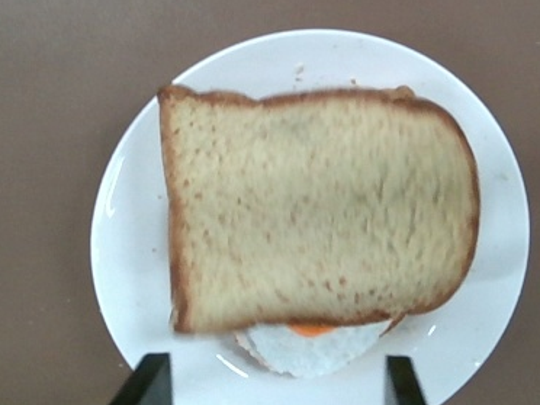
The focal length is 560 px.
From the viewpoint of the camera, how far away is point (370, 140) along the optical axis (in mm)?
250

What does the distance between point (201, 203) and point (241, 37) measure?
99 mm

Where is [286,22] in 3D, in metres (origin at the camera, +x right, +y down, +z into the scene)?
(0.009, -0.095, 0.293)

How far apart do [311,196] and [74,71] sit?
142 mm

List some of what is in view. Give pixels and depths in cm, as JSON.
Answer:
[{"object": "plate", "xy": [132, 221], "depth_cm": 28.5}, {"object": "fried egg", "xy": [312, 346], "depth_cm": 30.0}, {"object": "slice", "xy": [317, 209], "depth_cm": 25.2}]

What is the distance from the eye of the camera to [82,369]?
1.102 ft

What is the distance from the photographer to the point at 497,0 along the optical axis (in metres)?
0.292

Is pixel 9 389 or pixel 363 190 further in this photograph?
pixel 9 389

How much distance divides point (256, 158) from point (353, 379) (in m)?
0.149

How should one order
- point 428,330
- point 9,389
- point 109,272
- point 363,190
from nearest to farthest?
point 363,190, point 109,272, point 428,330, point 9,389

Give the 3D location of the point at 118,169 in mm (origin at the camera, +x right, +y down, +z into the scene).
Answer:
(-71, -16, 273)

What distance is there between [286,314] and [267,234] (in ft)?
0.130

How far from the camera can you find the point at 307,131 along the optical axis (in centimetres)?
24.9

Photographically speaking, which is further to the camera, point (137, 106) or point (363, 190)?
point (137, 106)

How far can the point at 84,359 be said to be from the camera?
1.097ft

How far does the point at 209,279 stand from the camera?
10.04 inches

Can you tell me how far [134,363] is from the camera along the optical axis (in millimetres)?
300

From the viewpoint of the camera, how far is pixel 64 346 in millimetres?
332
